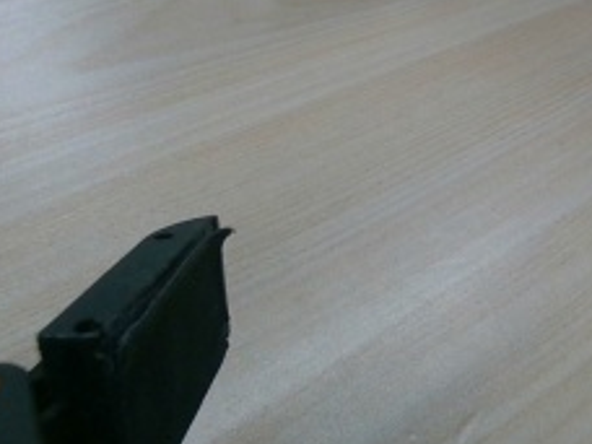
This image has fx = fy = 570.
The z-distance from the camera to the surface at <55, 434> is 6.8 centimetres.
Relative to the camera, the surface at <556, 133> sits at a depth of 17.9 centimetres.
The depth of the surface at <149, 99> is 18.7 centimetres.
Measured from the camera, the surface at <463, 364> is 13.1 centimetres away.
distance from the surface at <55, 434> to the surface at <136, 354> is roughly 1.2 centimetres
